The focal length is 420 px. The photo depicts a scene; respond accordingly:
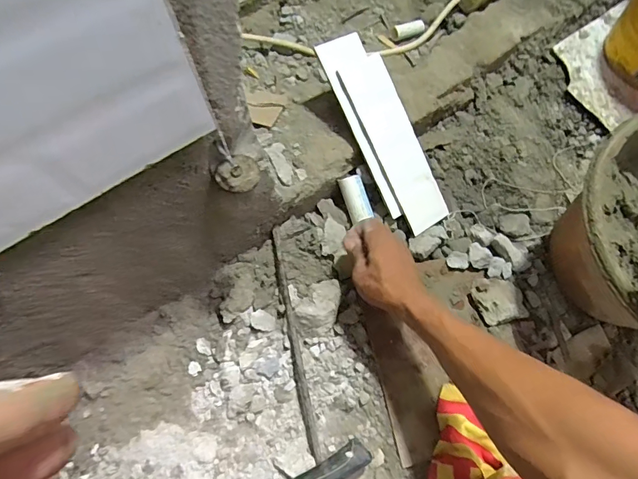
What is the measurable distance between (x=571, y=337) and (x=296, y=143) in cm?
46.8

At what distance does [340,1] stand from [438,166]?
1.120 ft

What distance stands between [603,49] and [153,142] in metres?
0.75

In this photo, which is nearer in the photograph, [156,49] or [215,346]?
[156,49]

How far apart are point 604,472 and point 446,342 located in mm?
155

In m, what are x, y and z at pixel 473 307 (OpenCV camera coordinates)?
(0.214, 0.095, 0.571)

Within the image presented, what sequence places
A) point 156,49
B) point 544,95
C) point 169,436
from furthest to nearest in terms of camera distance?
point 544,95 → point 169,436 → point 156,49

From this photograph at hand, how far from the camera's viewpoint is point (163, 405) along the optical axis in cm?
51.3

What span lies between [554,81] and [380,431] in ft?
2.04

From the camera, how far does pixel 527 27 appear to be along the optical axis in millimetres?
696

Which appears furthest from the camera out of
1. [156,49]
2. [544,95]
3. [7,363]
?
[544,95]

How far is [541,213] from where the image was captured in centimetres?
62.3

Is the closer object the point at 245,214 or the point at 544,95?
the point at 245,214

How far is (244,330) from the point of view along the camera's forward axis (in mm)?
553

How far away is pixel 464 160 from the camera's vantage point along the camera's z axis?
66.4 cm

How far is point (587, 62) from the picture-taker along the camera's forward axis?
0.68m

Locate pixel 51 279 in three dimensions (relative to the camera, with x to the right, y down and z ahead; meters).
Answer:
(-0.232, 0.035, 0.393)

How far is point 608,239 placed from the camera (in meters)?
0.41

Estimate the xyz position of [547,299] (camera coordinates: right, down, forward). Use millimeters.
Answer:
(327, 87, 582)

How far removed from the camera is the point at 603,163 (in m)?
0.42

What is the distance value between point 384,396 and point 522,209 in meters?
0.35

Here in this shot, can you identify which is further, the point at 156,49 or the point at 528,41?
the point at 528,41

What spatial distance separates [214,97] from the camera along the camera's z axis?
350mm
